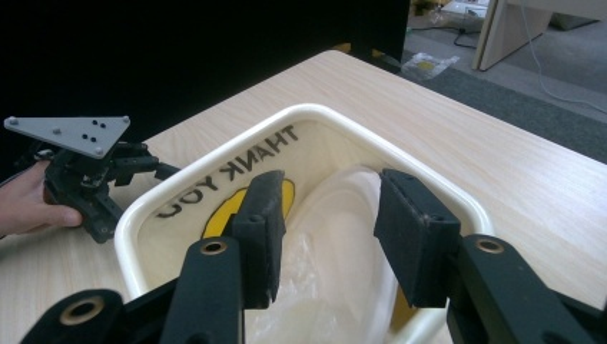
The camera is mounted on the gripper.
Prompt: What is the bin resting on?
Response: The bin is on a light wood-look table.

Prompt: What's the camera's distance to point (x=372, y=62) in centimeters?
Response: Around 164.8 cm.

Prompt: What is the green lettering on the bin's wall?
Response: The lettering on the bin's wall is black, not green.

Prompt: Which one is less deep in the scene, point (x=282, y=108) or the spot @ (x=337, y=237)?
Response: Going with the spot @ (x=337, y=237).

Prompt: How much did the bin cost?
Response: The photo can't show that.

Prompt: Estimate the distance between the camera and point (x=204, y=92). Give it in centimeters.
Response: 126.1 cm or so.

Prompt: Between point (x=161, y=65) and point (x=520, y=148), which is further from where the shot was taken?
Response: Point (x=161, y=65), I'd say.

